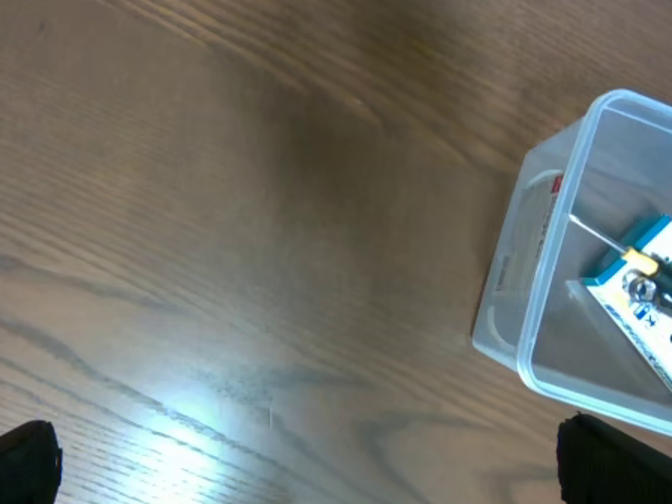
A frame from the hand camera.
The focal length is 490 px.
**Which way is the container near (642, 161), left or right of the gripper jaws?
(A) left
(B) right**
(B) right

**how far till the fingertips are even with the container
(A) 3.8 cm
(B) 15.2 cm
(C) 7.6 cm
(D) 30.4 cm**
(D) 30.4 cm

